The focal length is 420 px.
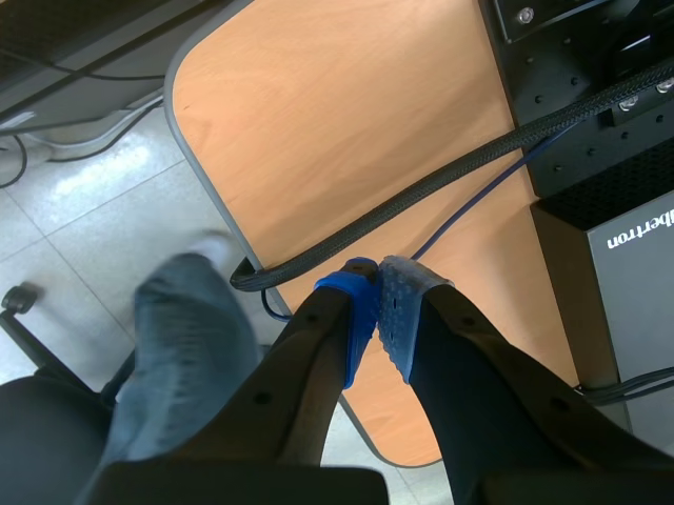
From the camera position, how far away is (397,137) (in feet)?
1.07

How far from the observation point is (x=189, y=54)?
288mm

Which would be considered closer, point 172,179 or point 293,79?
point 293,79

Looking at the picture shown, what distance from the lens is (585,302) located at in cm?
34.8

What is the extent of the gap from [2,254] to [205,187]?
1004 millimetres

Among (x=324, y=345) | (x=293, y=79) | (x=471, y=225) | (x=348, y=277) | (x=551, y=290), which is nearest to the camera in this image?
(x=324, y=345)

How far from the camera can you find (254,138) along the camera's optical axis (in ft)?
1.03

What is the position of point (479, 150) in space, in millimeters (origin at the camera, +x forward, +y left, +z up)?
(309, -104, 82)

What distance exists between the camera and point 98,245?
103.1 centimetres

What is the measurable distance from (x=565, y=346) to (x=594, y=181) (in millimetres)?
179

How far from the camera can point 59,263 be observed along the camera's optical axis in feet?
3.40

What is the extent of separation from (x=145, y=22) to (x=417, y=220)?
374mm

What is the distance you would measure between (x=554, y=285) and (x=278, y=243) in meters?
0.26

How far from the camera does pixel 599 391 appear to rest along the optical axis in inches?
14.97

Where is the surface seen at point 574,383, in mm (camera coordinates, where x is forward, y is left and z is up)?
(441, -251, -132)

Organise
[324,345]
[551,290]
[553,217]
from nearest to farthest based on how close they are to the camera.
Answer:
[324,345]
[553,217]
[551,290]

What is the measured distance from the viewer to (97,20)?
411 mm

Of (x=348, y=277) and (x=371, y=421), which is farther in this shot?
(x=371, y=421)

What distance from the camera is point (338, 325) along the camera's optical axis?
0.10m

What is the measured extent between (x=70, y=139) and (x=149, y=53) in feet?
1.71

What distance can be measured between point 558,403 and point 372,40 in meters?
0.30

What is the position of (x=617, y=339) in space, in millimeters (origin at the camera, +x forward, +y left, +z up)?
(333, -226, -64)

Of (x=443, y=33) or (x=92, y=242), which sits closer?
(x=443, y=33)
